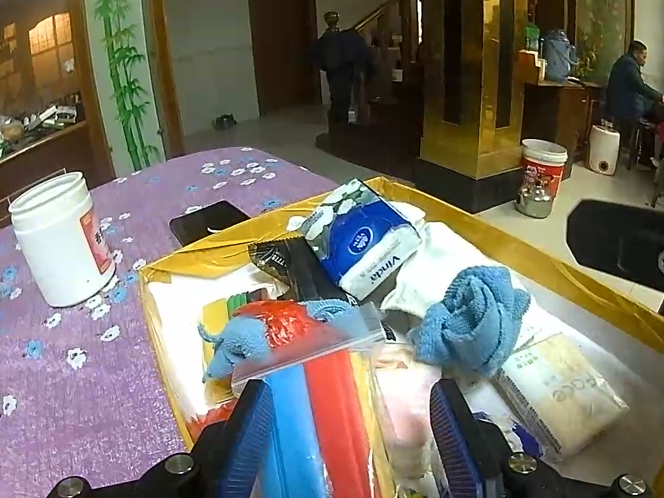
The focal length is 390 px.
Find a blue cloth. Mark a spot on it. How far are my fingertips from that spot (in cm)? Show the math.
Where the fingertips would meet: at (348, 388), depth ≈ 13.1 cm
Blue cloth: at (472, 327), depth ≈ 16.5 cm
Forward = object depth − fingertip depth = 16.5 − 13.1 = 3.4 cm
Right of the fingertips ≈ 5.5 cm
Down from the fingertips ≈ -1.7 cm
Distance = √(forward² + right² + down²) = √(3.4² + 5.5² + (-1.7)²) = 6.7 cm
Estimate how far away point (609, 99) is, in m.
2.603
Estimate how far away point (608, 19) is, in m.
2.404
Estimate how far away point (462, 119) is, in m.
1.886
